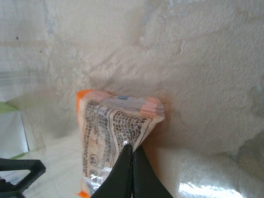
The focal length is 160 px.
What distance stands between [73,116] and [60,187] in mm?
168

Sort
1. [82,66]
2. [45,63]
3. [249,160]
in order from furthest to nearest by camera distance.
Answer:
[45,63] → [82,66] → [249,160]

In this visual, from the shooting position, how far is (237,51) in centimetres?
6.4

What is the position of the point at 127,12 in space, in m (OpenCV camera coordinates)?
(-0.002, -0.052, 0.099)

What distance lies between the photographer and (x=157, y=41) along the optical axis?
8.8cm

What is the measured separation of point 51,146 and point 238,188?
0.266 meters

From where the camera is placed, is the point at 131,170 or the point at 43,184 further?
the point at 43,184

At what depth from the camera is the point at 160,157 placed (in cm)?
10.3

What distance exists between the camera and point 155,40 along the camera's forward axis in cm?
8.9

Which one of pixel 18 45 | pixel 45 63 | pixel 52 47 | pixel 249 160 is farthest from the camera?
pixel 18 45

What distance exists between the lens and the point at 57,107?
0.690 feet

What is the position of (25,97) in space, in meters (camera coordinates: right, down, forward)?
(-0.214, -0.002, 0.325)

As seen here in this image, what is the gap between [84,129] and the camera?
0.116 metres

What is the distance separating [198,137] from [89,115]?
0.070 metres

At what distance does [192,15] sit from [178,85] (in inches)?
1.30

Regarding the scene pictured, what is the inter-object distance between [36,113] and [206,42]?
302 millimetres

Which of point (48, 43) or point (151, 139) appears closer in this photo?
point (151, 139)

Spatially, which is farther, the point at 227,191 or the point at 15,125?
the point at 15,125

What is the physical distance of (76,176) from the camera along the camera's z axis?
211 millimetres

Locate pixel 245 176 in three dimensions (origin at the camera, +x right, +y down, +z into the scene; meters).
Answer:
(0.050, 0.034, 0.071)

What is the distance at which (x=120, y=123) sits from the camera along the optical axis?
94 millimetres

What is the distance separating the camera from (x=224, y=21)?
0.065 meters
